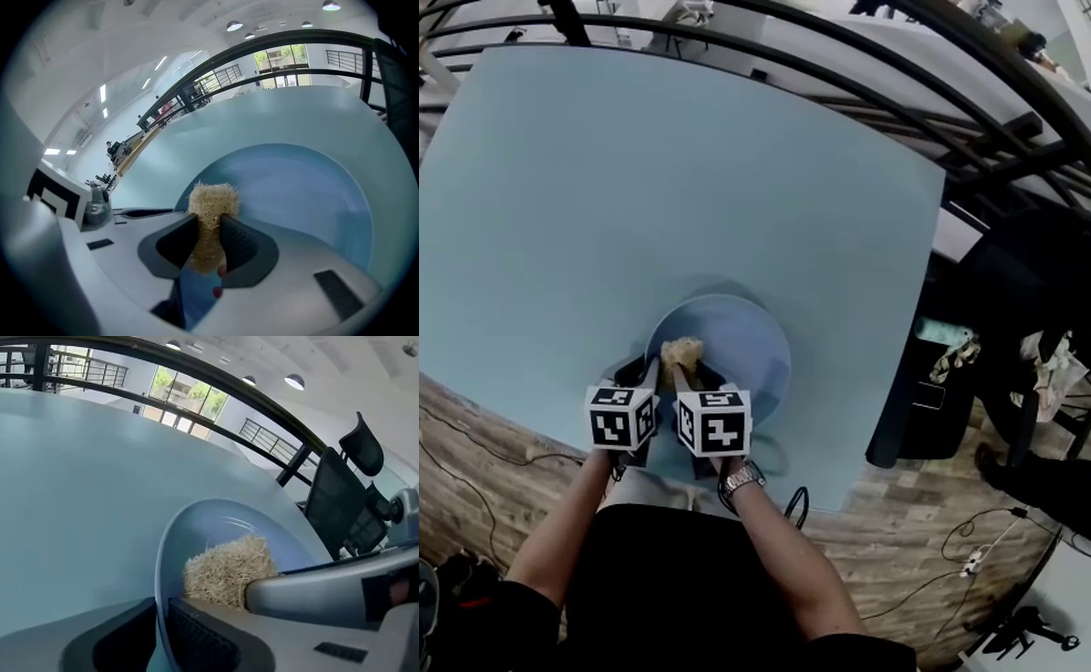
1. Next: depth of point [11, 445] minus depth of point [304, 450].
About -79.2 centimeters.
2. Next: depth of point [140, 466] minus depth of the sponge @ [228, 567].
About 12.0 centimeters.
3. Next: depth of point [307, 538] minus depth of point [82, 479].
About 23.5 centimeters.
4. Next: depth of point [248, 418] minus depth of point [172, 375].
About 153.7 centimeters.
